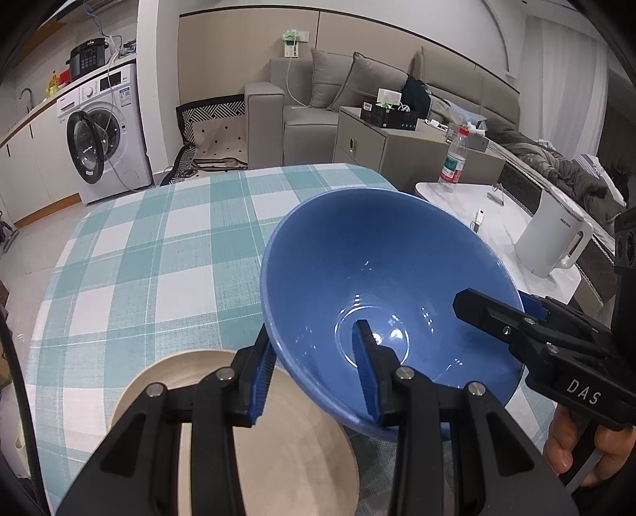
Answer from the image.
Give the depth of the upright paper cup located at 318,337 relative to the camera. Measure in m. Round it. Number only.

not in frame

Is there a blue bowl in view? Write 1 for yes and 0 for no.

1

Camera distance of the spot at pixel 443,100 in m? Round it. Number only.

1.27

